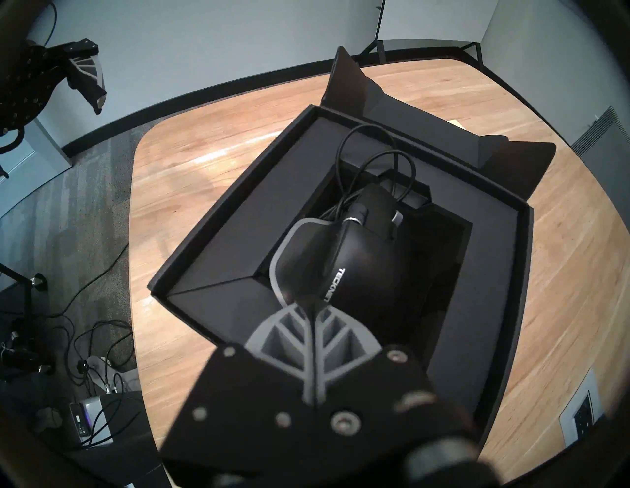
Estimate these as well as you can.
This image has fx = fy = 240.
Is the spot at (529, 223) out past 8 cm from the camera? Yes.
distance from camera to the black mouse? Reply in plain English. The image puts the black mouse at a depth of 12.6 cm.
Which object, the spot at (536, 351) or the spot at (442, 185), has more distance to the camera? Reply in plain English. Of the spot at (536, 351) and the spot at (442, 185), the more remote from the camera is the spot at (536, 351).
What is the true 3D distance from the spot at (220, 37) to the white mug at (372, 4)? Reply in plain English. I can't see the white mug here.
